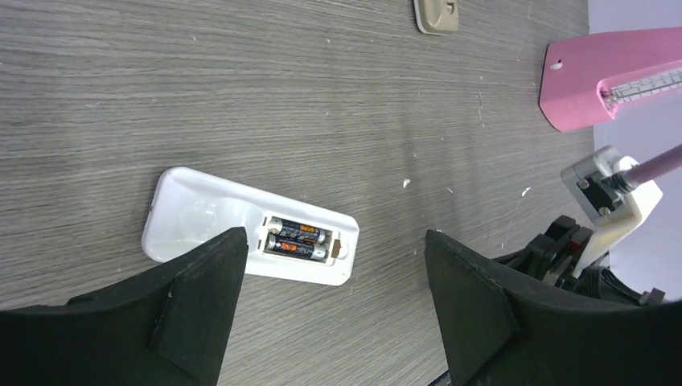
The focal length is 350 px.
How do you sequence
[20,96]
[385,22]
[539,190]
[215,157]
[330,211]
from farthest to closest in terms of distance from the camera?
[539,190] → [385,22] → [330,211] → [215,157] → [20,96]

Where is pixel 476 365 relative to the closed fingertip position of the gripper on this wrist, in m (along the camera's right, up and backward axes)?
(0.040, -0.028, 0.056)

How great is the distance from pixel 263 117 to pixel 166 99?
0.057m

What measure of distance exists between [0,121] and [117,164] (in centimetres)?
4.4

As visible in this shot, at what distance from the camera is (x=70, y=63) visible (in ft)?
0.523

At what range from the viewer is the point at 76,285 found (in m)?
0.161

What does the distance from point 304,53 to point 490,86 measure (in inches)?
9.87

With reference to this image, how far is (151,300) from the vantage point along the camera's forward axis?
7.5cm

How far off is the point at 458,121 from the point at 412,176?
9.3cm

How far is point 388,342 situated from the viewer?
29.0 centimetres

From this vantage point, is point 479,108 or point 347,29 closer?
point 347,29

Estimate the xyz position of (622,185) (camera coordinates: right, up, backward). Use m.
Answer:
(0.157, 0.005, -0.192)

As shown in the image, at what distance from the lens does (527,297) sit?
0.073m

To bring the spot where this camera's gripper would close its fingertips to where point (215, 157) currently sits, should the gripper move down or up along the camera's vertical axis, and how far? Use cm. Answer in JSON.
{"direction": "up", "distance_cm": 4.0}

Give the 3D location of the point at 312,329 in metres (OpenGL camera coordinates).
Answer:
(-0.020, -0.095, -0.242)

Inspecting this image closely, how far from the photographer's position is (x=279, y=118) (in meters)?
0.227

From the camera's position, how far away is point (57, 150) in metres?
0.156

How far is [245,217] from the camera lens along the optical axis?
0.191 metres

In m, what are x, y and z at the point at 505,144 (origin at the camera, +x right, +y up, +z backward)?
(0.197, 0.059, -0.414)

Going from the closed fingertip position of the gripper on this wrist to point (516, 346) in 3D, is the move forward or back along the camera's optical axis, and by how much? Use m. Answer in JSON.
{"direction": "back", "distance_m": 0.077}

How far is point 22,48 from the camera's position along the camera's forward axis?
0.490ft

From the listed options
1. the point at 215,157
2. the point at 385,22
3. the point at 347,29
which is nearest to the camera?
the point at 215,157

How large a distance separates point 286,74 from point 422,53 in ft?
0.491

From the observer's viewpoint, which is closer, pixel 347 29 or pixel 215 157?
pixel 215 157

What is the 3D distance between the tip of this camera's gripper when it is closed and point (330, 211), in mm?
86

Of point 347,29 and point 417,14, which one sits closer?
point 347,29

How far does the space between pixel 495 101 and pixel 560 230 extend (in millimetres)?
200
